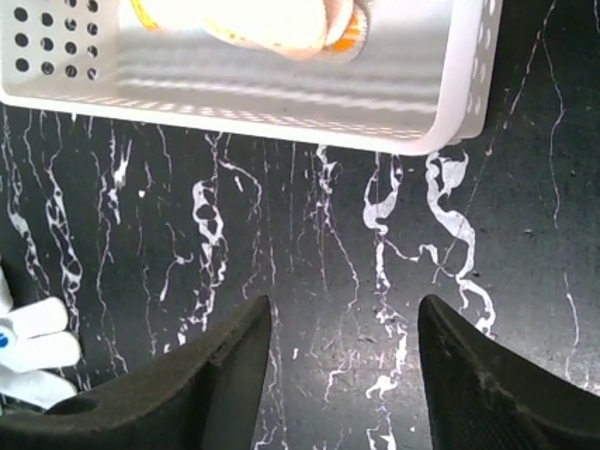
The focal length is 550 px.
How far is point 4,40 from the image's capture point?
0.343m

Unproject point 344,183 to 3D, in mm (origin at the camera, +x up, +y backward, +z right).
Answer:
(24, -318, 26)

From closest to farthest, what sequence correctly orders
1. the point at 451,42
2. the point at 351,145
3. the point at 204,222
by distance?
the point at 451,42 → the point at 351,145 → the point at 204,222

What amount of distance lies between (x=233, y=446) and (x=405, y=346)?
21.8 cm

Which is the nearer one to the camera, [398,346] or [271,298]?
[398,346]

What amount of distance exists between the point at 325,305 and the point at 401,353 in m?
0.055

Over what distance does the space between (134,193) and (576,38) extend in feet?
1.015

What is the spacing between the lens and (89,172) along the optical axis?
17.39 inches

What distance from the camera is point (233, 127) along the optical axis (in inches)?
9.81

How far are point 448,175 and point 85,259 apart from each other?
0.310 m

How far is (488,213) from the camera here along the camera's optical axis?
27.4 centimetres

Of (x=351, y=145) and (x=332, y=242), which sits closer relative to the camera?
(x=351, y=145)

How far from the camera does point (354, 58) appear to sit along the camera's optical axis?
0.301 metres

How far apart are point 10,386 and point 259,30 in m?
0.410

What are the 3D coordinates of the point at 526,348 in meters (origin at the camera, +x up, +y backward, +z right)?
(-0.063, -0.271, 0.116)

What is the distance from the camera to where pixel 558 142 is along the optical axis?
0.251 metres

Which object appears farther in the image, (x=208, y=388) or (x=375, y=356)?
(x=375, y=356)

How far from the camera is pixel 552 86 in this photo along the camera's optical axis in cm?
25.0

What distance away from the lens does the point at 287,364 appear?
35.8 centimetres

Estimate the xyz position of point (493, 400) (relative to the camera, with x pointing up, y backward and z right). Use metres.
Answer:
(-0.025, -0.075, 0.027)

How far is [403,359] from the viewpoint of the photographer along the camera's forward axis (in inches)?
12.23

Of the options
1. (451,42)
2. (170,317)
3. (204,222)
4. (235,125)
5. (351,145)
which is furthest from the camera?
(170,317)

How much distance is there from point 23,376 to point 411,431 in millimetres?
375
